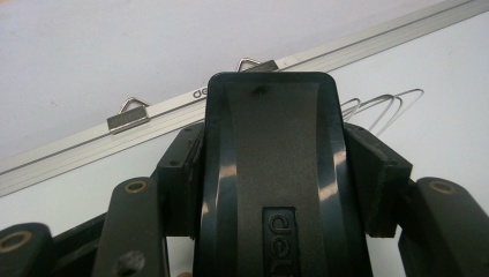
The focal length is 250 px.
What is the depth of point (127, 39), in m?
0.159
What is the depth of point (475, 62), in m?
0.136
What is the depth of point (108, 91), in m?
0.140
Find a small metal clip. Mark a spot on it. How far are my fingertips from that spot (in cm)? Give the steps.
Where the fingertips would meet: pixel (267, 152), depth ≈ 11.2 cm
Small metal clip: pixel (129, 118), depth ≈ 11.5 cm
Forward = object depth - fingertip depth = 11.5 - 11.2 = 0.3 cm
Right of the fingertips ≈ -6.3 cm
Down from the fingertips ≈ -1.6 cm
Total distance = √(forward² + right² + down²) = √(0.3² + (-6.3)² + (-1.6)²) = 6.5 cm
